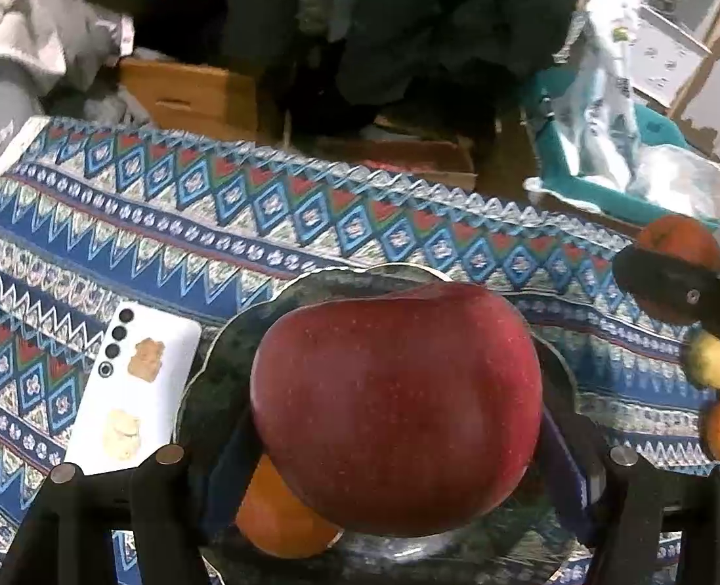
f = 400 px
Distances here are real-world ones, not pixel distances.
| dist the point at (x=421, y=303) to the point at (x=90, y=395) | 10.1 in. |
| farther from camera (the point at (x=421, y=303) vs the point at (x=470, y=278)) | The point at (x=470, y=278). |
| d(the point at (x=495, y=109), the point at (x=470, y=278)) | 17.7 in. |
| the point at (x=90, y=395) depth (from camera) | 9.0 in. |
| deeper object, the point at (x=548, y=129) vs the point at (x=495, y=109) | The point at (x=495, y=109). |
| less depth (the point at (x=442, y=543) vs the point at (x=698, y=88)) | The point at (x=442, y=543). |
